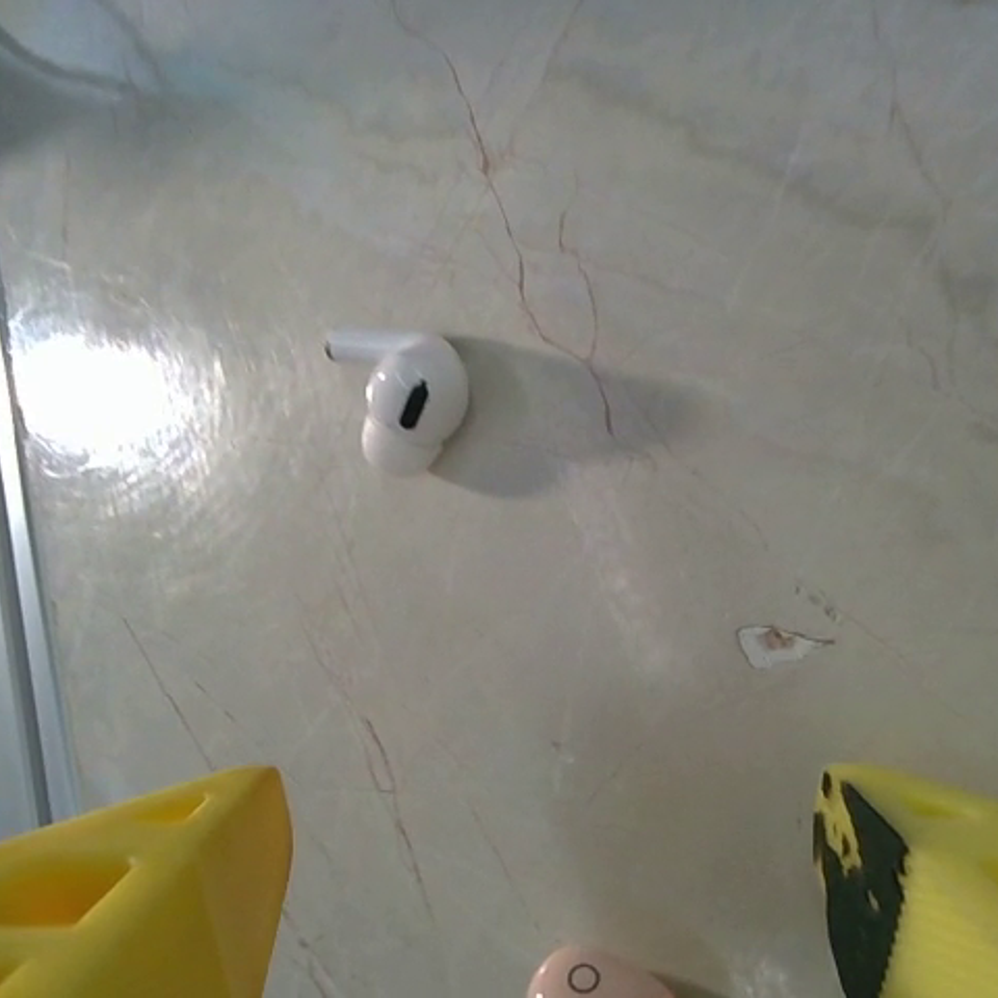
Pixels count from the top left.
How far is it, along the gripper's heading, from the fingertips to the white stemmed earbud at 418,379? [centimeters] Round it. The remaining forward travel before the fingers are even with the white stemmed earbud at 418,379 is 5 centimetres.
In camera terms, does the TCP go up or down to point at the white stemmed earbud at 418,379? Judging by the wrist camera, the tool tip reaches alignment with the white stemmed earbud at 418,379 by moving up.
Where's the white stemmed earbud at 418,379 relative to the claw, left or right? The lateral correction needed for the white stemmed earbud at 418,379 is to the left.
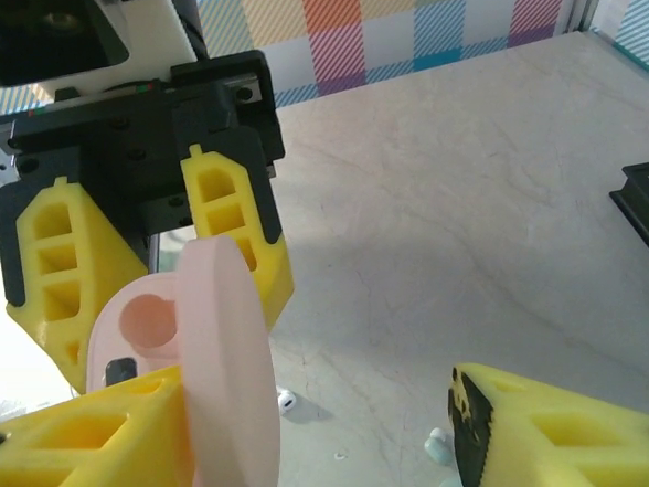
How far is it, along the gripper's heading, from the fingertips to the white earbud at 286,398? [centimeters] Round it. The remaining forward travel before the fingers are even with the white earbud at 286,398 is 21 centimetres.
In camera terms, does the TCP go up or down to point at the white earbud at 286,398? Judging by the wrist camera, the tool tip reaches alignment with the white earbud at 286,398 by moving down.
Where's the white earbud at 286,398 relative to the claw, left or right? The lateral correction needed for the white earbud at 286,398 is to the left.
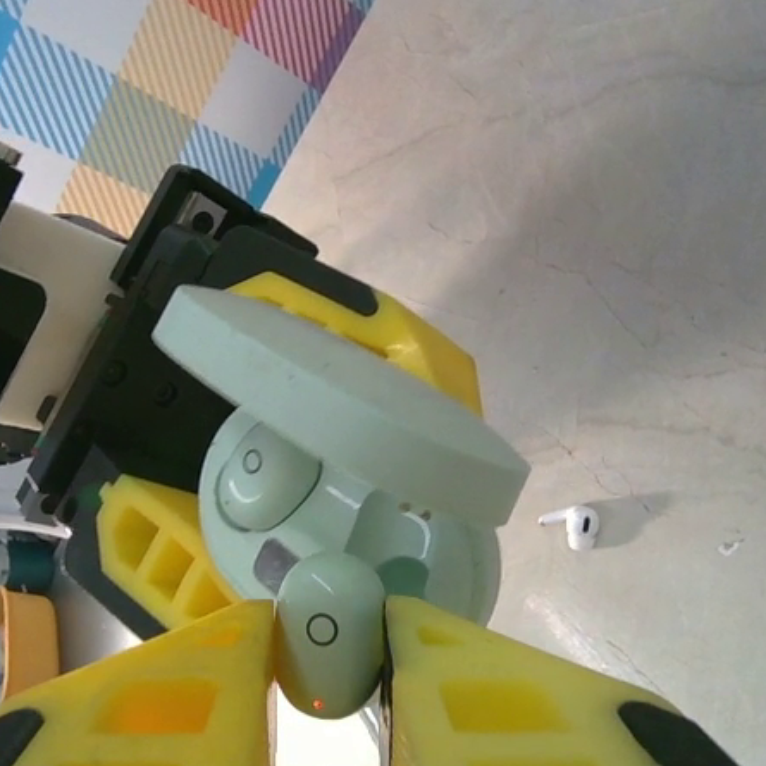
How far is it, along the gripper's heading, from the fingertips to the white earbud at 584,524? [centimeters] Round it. The remaining forward travel before the fingers are even with the white earbud at 584,524 is 21 centimetres.
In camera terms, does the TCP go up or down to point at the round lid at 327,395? Judging by the wrist camera, the tool tip reaches alignment with the round lid at 327,395 by moving up.
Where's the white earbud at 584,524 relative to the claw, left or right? The lateral correction needed for the white earbud at 584,524 is to the right.
